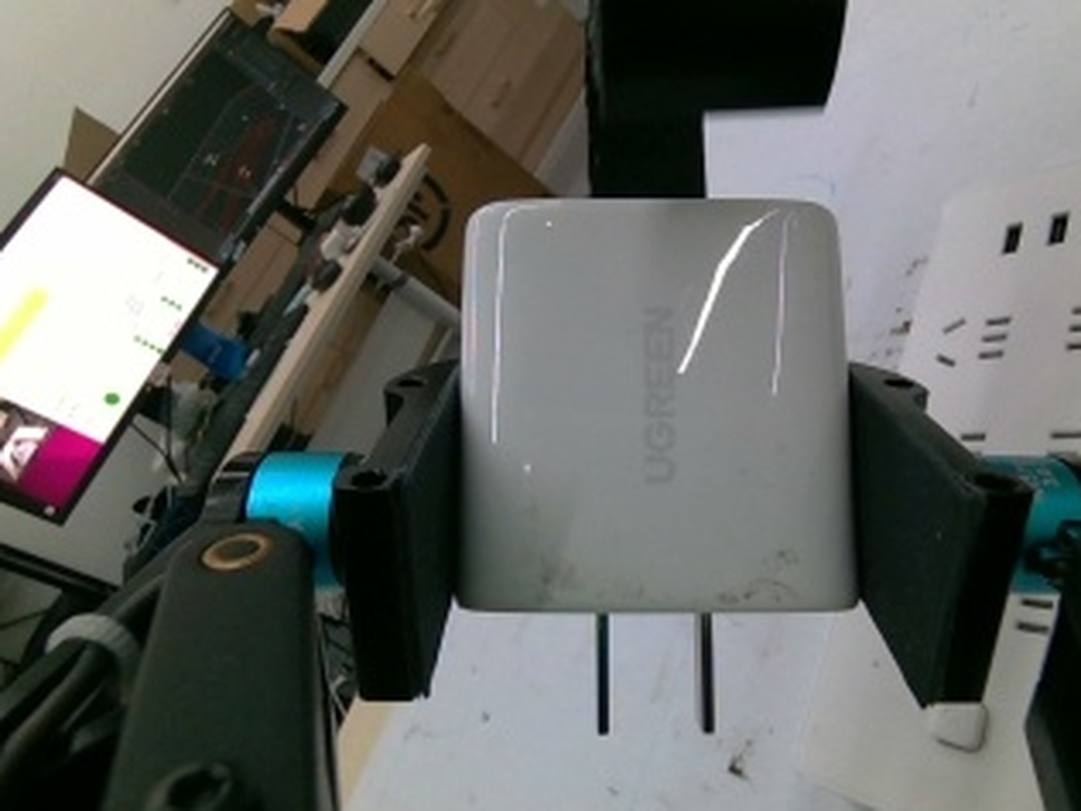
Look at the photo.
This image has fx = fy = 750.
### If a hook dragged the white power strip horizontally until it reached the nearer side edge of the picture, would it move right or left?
right

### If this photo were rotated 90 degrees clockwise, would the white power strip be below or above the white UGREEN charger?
below

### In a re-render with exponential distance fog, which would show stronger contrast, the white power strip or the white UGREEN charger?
the white UGREEN charger

